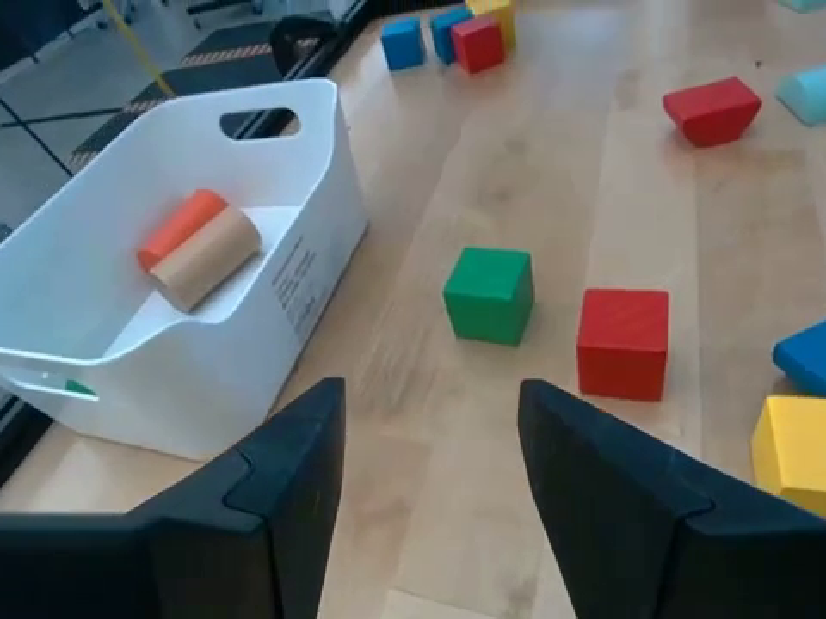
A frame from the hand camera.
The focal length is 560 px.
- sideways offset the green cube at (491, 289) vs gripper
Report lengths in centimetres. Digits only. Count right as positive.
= 3.4
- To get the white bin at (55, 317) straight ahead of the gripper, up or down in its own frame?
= down
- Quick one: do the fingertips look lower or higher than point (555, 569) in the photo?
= higher
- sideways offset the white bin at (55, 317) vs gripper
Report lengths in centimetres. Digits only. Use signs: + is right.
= -18.2
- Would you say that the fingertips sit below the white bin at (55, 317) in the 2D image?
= yes
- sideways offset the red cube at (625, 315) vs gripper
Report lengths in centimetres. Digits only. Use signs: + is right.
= 7.7
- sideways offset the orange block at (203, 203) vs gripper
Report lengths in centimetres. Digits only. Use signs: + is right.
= -12.1
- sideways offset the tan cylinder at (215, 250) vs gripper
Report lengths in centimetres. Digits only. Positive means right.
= -10.5
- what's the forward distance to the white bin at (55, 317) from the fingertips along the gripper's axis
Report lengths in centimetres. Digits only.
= 17.5
